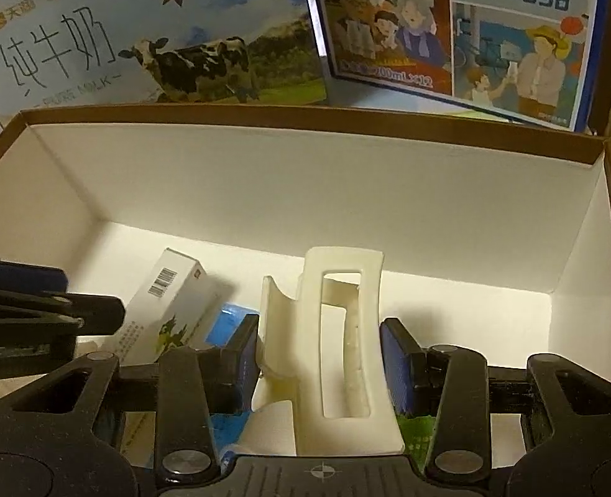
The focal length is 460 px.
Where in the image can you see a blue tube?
[224, 328]

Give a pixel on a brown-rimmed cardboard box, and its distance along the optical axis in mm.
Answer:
[324,116], 192 mm

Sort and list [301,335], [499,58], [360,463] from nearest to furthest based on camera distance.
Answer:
[360,463], [301,335], [499,58]

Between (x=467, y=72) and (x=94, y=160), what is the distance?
0.888 feet

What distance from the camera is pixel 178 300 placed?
250 millimetres

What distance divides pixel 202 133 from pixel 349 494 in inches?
7.82

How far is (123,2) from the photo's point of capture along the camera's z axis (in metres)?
0.261

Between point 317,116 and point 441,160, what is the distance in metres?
0.056

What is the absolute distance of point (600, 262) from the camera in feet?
0.482

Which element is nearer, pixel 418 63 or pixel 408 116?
pixel 408 116

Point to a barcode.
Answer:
(164,277)

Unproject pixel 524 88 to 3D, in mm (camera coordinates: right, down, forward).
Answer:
(157, -113, 294)

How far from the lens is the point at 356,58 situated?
364mm

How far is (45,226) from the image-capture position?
0.993 feet

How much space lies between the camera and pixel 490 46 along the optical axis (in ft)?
0.933

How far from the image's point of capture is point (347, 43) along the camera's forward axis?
35.6 cm

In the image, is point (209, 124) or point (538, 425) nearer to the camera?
point (538, 425)

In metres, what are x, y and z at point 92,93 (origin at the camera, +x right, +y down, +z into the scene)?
(-0.164, -0.116, 0.316)

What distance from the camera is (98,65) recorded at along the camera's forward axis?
11.70 inches

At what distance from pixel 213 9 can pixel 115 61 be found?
0.083 meters
